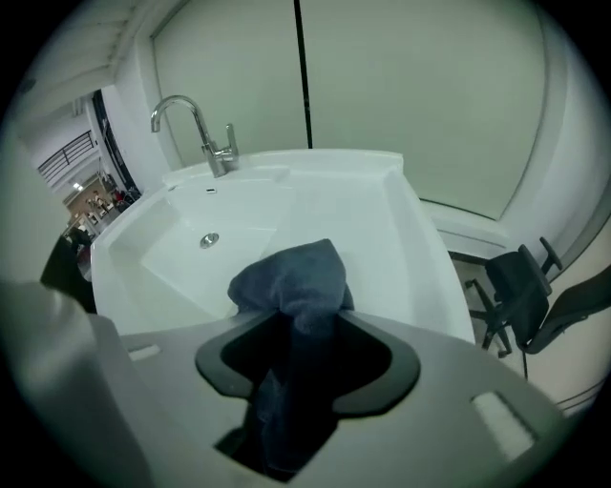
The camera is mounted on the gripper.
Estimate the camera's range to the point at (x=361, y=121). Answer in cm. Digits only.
68.3
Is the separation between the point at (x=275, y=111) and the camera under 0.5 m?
nope
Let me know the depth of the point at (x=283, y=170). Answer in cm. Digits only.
34.4
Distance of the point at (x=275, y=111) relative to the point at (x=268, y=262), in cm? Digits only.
113.7
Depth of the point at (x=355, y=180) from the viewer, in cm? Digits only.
29.9
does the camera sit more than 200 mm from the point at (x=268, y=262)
nope
